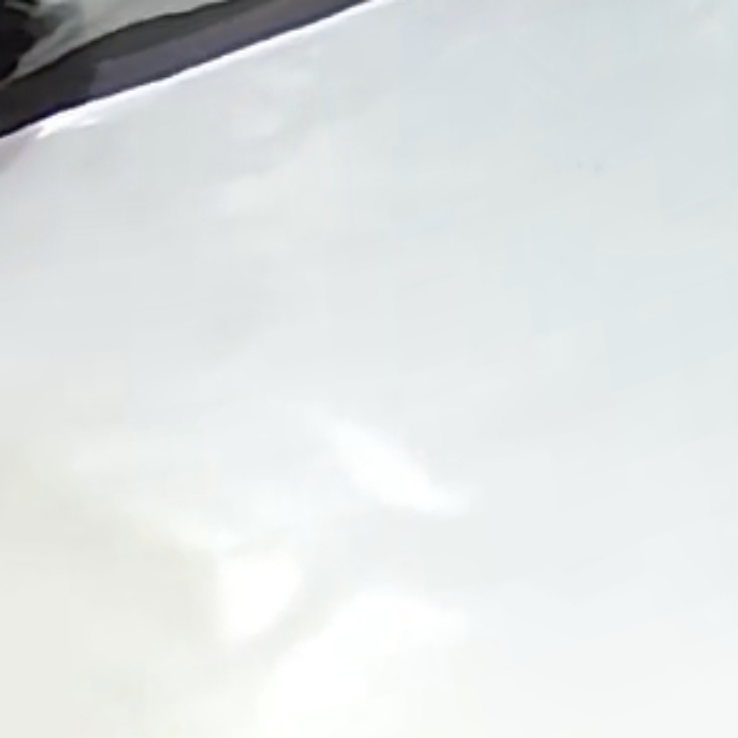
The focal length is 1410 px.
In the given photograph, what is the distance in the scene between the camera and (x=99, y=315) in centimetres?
41.7

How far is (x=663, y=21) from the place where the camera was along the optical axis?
0.520m

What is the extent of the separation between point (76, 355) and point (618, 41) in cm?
23.3

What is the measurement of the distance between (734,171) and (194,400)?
0.718 ft

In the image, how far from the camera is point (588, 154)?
0.486m

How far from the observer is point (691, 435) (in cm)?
43.3

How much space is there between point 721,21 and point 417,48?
11.1cm

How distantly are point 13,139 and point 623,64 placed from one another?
217 millimetres

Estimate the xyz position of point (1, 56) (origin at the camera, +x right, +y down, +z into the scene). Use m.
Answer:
(-0.135, -0.115, 0.507)

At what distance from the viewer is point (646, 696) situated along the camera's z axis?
1.277ft

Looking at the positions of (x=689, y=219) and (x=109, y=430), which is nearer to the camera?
(x=109, y=430)

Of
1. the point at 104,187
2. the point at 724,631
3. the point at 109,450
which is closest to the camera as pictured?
the point at 109,450

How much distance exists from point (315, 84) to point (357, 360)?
158mm

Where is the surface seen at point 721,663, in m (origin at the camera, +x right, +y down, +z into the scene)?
(0.099, 0.082, 0.409)

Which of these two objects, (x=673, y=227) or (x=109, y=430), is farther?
(x=673, y=227)

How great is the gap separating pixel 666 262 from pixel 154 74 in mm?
196

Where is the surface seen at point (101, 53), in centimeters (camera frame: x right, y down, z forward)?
(-10.1, -11.9, 52.3)

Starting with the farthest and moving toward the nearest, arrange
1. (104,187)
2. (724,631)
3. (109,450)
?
(104,187), (724,631), (109,450)

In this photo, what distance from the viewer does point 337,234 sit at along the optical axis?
0.425 m

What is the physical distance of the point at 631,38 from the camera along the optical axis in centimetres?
51.1

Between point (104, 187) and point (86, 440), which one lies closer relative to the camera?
point (86, 440)

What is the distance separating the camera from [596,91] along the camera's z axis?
1.631ft

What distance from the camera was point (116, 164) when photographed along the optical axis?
0.467 m
